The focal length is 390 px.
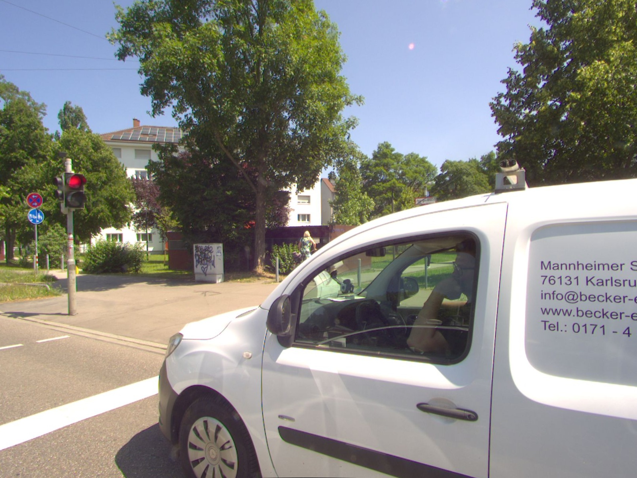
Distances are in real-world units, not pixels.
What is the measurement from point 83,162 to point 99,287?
756 inches

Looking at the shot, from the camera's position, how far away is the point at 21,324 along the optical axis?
7593 mm

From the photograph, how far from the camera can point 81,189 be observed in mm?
8422

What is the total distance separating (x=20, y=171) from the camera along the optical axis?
104 ft

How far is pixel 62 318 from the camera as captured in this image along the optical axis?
8.08 m

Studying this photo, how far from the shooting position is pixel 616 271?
1415mm

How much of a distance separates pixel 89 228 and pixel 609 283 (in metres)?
33.9

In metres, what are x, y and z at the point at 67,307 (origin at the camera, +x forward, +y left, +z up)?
(9.33, 6.15, -1.61)

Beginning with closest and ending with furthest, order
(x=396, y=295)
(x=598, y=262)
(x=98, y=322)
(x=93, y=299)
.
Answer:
(x=598, y=262), (x=396, y=295), (x=98, y=322), (x=93, y=299)

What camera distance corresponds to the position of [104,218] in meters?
28.2

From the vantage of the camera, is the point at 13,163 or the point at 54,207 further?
the point at 13,163

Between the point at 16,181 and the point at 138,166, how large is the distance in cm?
1952

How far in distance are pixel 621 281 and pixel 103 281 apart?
1650 cm

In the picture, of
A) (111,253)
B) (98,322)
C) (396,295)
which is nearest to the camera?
(396,295)

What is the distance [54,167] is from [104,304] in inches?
1022

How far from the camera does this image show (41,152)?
1332 inches

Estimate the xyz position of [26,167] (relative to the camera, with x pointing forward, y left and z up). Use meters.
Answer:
(30.90, 23.62, 5.55)

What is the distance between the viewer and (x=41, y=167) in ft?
103

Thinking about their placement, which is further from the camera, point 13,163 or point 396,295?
point 13,163

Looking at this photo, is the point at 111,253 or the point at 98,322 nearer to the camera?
the point at 98,322

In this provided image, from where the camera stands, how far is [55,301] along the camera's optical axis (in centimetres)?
1010

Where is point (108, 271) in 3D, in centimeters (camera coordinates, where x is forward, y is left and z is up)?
(1926, 1057, -158)

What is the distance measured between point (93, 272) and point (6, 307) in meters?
10.7
